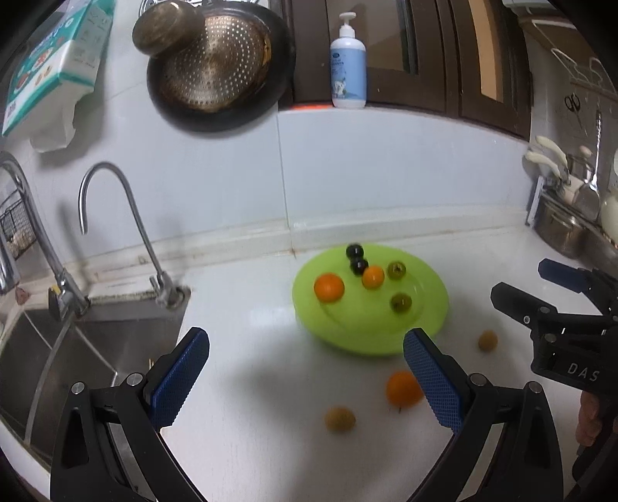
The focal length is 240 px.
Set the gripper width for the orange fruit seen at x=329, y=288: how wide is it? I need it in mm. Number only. 40
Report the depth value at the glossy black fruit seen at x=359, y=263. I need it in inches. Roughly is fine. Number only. 14
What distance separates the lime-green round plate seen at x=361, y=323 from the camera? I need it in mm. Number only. 281
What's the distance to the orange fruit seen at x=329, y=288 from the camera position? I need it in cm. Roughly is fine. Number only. 30
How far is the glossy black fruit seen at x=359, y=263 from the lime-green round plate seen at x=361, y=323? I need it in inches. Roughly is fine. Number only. 4
